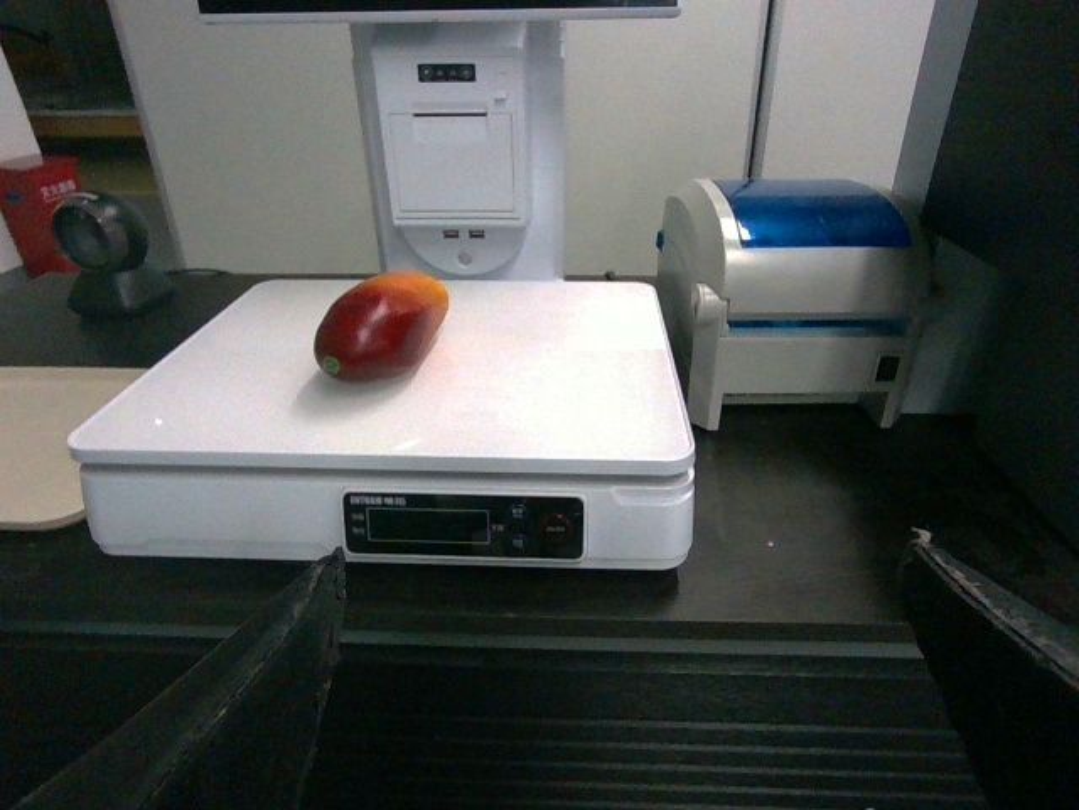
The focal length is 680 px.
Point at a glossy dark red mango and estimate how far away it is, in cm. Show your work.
Position in the image: (380, 326)
Opposite edges: (319, 326), (440, 326)
Size in the image = 440 − 319 = 121 px
Physical size ≈ 7.7 cm
Depth = focal length × physical size / size in the image = 680 × 7.7 / 121 = 43.3 cm
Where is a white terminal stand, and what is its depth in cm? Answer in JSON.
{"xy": [457, 152], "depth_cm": 58.8}
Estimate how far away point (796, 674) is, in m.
0.39
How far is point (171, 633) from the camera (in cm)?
39.2
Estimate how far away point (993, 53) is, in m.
0.41
